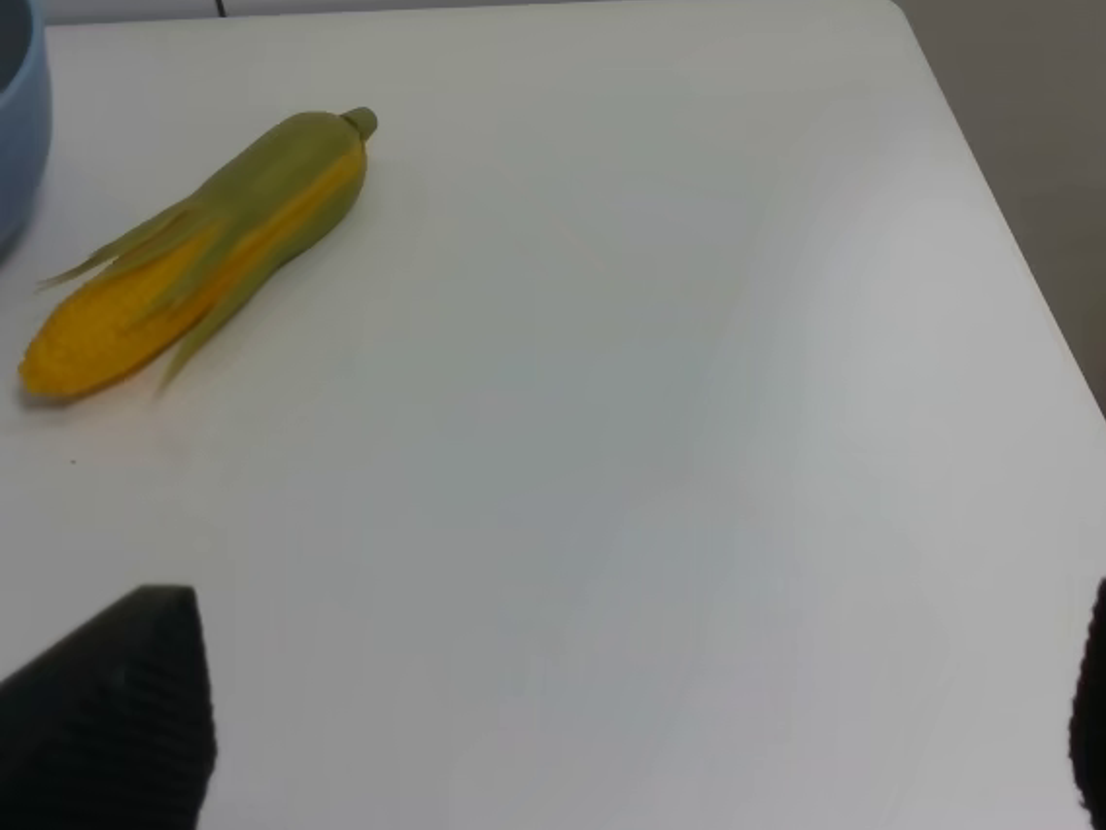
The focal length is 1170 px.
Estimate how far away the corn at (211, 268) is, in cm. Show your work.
Actual size: about 5.1 cm
Edges: (170, 208), (238, 309)
Size in the image = sqrt((238 - 170)^2 + (309 - 208)^2) = 122 px
Depth = focal length * actual size / size in the image = 1170 * 5.1 / 122 = 48.9 cm
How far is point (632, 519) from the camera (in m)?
0.447
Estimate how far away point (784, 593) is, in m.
0.426
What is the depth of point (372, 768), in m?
0.380
